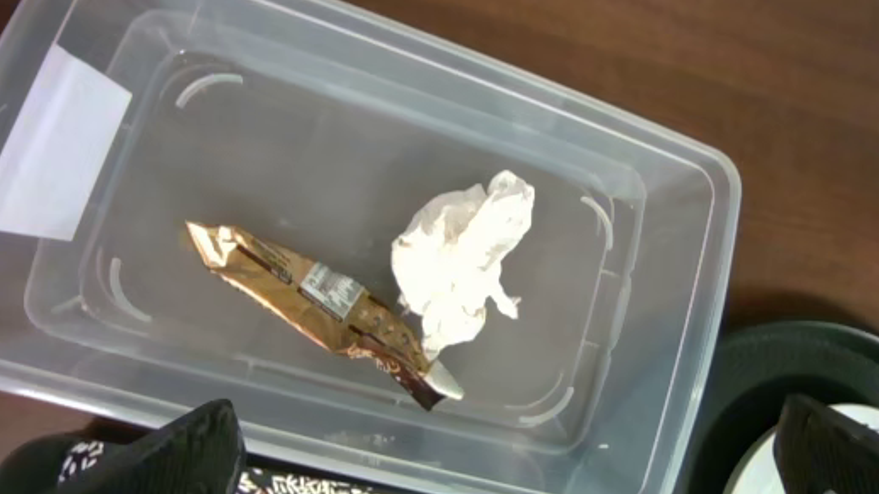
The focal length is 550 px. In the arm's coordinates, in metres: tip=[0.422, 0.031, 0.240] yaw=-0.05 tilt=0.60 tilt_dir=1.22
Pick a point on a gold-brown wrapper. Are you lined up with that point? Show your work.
Gold-brown wrapper: at (318, 299)
Going straight down, the gripper lands at: (432, 333)
Gap right in the image ≈ -0.062 m
Gap up in the image ≈ 0.018 m
Image right, in the arm's axes = (cos(yaw), sin(yaw)) = (cos(-0.05), sin(-0.05)) = (0.999, -0.050)
Image up, in the arm's axes = (-sin(yaw), cos(yaw)) = (0.050, 0.999)
Move = gap right * image right + gap up * image up = -0.062 * (0.999, -0.050) + 0.018 * (0.050, 0.999) = (-0.061, 0.021) m
Target = tip + move = (0.422, 0.031) + (-0.061, 0.021) = (0.361, 0.052) m
Distance to move = sqrt((-0.061)^2 + 0.021^2) = 0.065 m
Lined up (within 0.02 m)? 0.065 >= 0.02, so no
